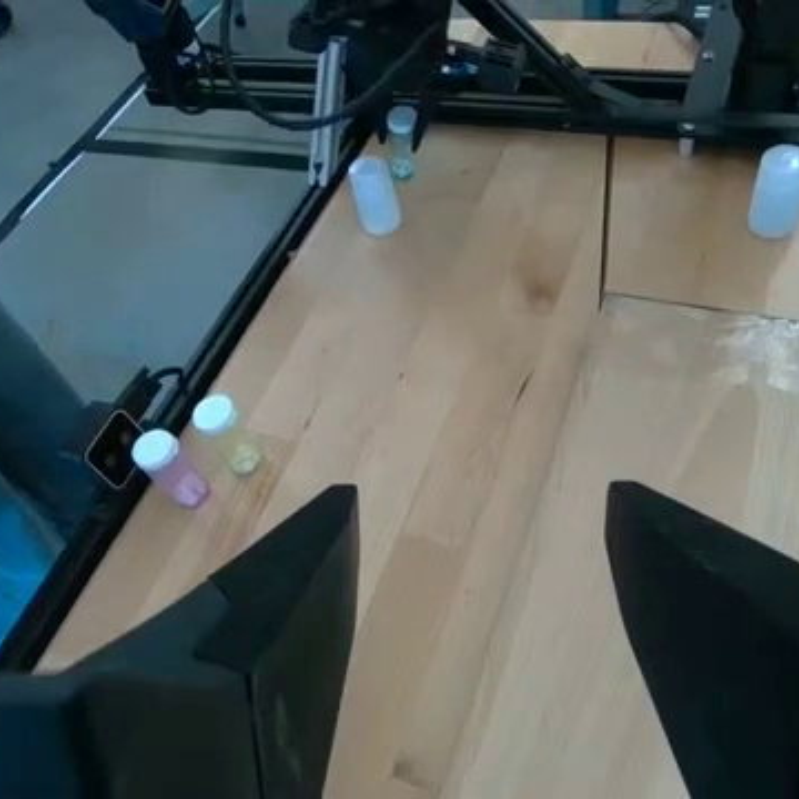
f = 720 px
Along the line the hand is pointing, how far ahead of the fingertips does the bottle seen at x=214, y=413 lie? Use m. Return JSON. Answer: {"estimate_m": 0.323}
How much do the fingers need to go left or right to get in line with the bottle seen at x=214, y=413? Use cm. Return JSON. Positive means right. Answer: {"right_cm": -14.6}
